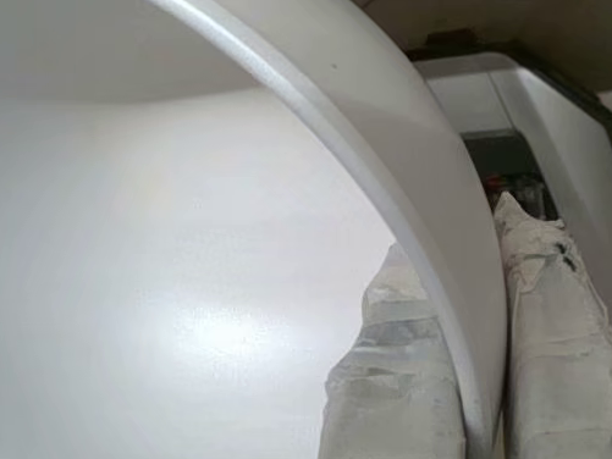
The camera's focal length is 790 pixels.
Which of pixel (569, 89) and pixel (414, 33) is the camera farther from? Pixel (414, 33)
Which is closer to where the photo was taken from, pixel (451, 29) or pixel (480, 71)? Pixel (480, 71)
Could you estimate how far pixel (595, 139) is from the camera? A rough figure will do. 89 cm
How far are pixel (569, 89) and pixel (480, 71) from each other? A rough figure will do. 11 cm
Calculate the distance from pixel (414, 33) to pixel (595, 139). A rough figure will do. 37 cm
